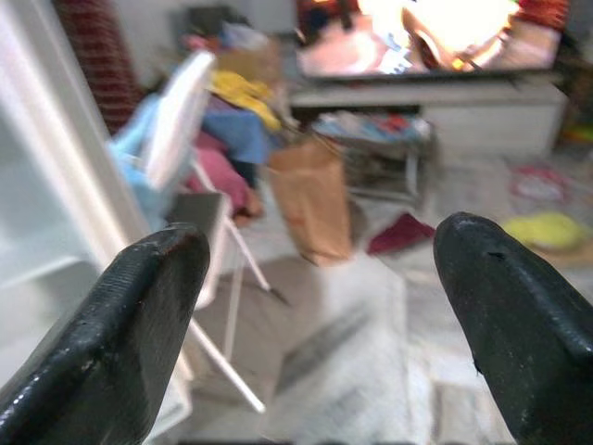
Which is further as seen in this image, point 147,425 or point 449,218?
point 449,218

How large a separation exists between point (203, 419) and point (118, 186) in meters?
0.651

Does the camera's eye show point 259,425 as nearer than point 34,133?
No

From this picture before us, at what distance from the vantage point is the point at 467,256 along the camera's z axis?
8.3 centimetres

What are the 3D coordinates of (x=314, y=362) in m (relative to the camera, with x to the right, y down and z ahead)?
(0.041, 0.365, 0.983)

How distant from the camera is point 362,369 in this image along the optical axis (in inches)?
37.67

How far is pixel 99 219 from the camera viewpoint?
0.423m

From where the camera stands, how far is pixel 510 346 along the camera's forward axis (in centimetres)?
7.2

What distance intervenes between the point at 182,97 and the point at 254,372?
0.715 meters

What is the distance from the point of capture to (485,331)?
8.0cm

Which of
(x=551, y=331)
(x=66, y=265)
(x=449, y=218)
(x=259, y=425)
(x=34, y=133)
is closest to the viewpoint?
(x=551, y=331)

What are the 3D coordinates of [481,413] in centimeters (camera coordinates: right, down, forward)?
(41.1, 43.1, 84.8)

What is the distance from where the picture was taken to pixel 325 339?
3.414ft

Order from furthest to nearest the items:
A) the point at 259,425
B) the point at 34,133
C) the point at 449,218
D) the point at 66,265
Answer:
the point at 259,425
the point at 66,265
the point at 34,133
the point at 449,218

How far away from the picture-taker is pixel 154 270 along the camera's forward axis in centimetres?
7.0

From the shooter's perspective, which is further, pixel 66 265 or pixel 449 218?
pixel 66 265

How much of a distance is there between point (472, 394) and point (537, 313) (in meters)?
0.978

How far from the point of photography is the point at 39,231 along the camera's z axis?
442mm

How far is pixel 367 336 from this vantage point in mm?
1035

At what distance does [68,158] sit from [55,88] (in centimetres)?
7.5

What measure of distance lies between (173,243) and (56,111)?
0.381m

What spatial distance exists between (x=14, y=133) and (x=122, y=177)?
12.2cm

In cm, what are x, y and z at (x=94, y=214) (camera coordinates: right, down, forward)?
(-22.2, -0.8, 41.3)
